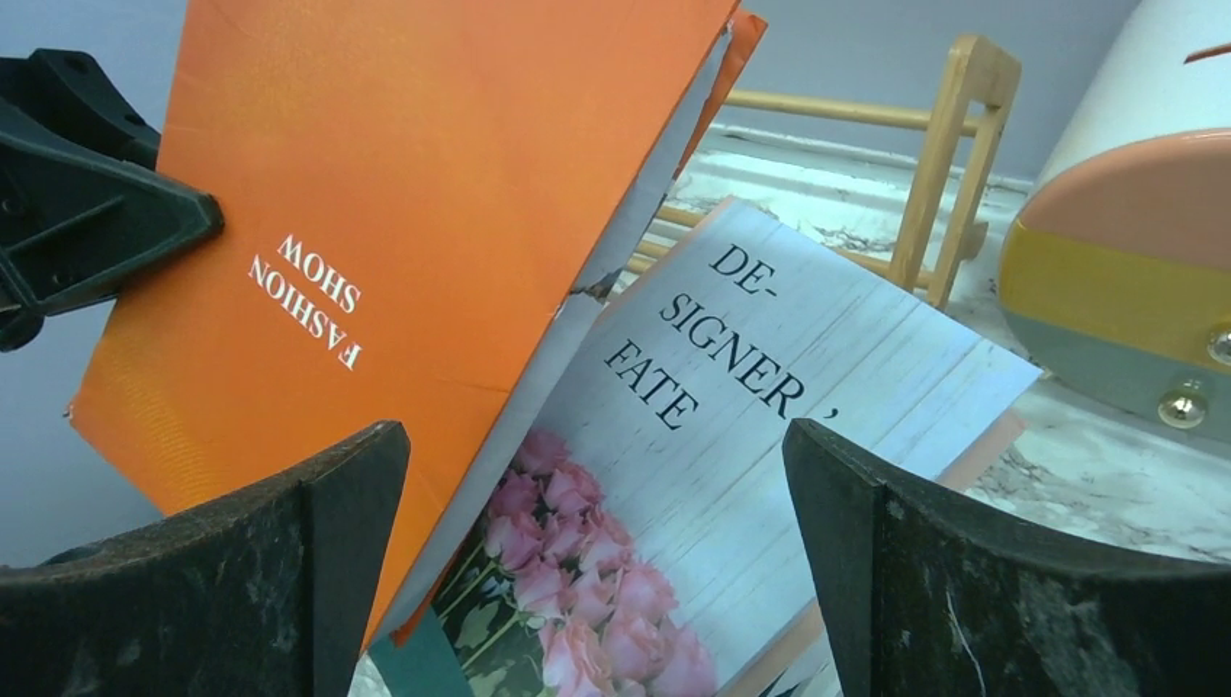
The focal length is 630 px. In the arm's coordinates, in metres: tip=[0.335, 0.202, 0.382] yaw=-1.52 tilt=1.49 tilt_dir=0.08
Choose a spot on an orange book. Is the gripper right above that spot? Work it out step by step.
Orange book: at (433, 145)
Spot straight below the gripper: (692, 541)
Error right in the image ≈ -0.037 m
Error up in the image ≈ 0.084 m
Image right, in the arm's axes = (cos(yaw), sin(yaw)) = (cos(-1.52), sin(-1.52)) = (0.051, -0.999)
Image up, in the arm's axes = (-sin(yaw), cos(yaw)) = (0.999, 0.051)
Move = error right * image right + error up * image up = -0.037 * (0.051, -0.999) + 0.084 * (0.999, 0.051) = (0.082, 0.041) m
New position = tip + move = (0.335, 0.202) + (0.082, 0.041) = (0.417, 0.243) m
Distance to move = sqrt(0.082^2 + 0.041^2) = 0.092 m
Lined up (within 0.02 m)? 0.092 >= 0.02, so no
